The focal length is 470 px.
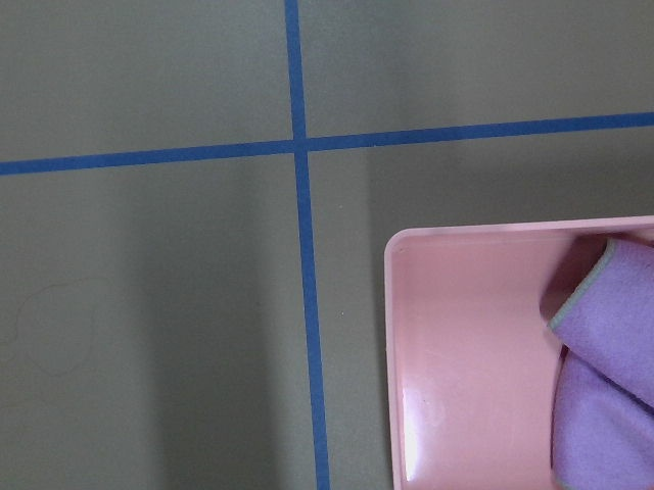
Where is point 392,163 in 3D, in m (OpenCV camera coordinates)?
(0.049, -0.060, 0.355)

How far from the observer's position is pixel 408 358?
1.157ft

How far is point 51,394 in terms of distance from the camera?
364mm

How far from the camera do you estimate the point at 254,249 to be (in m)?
0.359

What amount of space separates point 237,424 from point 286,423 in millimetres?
37

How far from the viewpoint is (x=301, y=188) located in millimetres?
358

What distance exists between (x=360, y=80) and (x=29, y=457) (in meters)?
0.387

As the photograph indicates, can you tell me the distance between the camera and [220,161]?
360 mm

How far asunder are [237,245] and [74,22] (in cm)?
21.3

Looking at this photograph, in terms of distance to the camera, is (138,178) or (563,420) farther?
(138,178)

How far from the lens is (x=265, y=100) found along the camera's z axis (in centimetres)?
35.8

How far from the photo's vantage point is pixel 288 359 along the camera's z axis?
14.11 inches

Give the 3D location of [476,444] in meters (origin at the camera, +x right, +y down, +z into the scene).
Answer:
(0.110, 0.149, 0.350)

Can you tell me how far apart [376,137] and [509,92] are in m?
0.104

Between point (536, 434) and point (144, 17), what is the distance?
43.1 centimetres

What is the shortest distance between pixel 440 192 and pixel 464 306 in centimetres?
8.7

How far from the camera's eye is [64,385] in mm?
364

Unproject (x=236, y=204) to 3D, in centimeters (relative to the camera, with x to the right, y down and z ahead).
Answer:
(-7.0, -3.0, 35.9)

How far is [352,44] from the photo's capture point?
35.6 centimetres

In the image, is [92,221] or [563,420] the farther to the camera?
[92,221]
